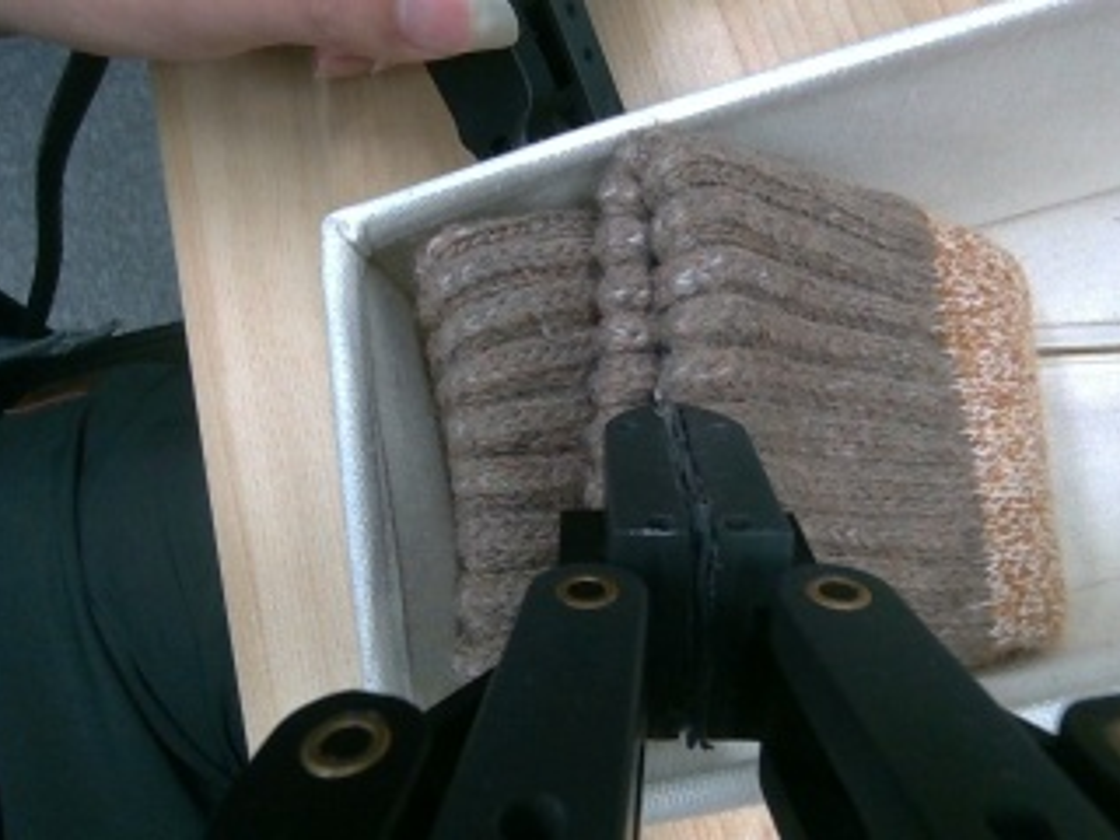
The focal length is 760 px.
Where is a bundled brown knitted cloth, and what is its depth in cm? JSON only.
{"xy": [803, 309], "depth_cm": 13.9}
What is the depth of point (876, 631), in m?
0.07
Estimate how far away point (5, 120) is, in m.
0.96
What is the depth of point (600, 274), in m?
0.14
